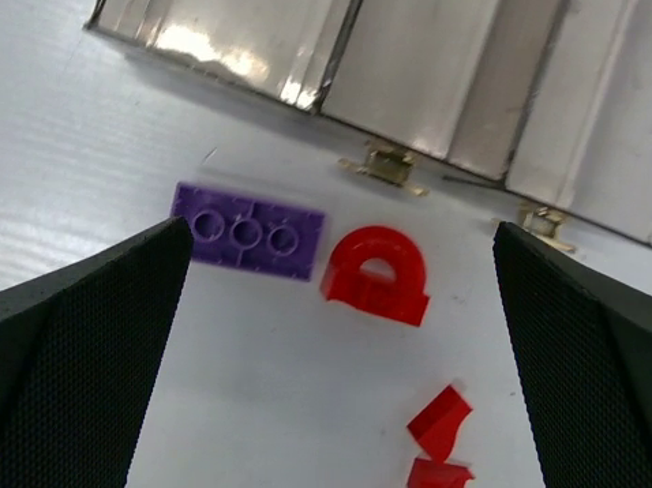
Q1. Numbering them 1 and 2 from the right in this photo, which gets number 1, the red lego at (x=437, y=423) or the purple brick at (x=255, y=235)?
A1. The red lego

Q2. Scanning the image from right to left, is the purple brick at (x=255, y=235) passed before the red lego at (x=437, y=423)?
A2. No

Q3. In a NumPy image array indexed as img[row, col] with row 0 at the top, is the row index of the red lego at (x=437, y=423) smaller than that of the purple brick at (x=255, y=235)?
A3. No

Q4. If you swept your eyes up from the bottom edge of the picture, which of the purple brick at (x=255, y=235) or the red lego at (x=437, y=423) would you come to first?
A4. The red lego

